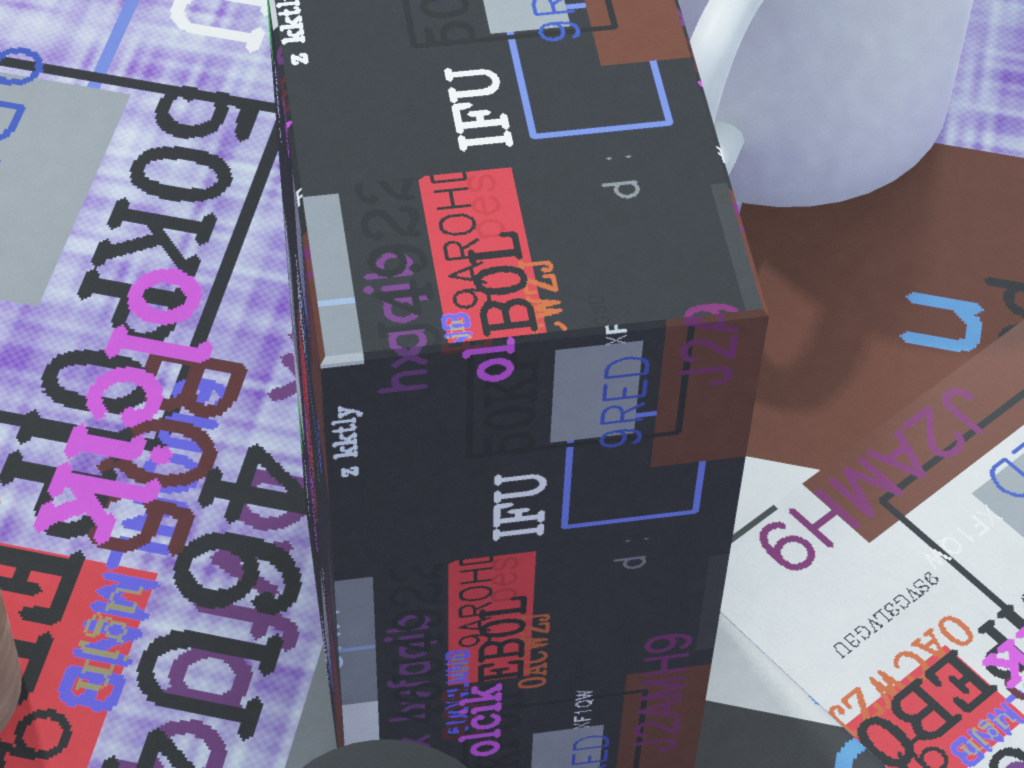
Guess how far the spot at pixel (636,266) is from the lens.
approx. 35.7 centimetres

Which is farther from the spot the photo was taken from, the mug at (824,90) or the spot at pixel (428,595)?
the mug at (824,90)

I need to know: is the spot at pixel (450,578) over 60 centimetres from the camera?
nope

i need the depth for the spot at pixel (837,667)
approx. 49.7 centimetres

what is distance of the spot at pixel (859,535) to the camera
approx. 51.7 centimetres

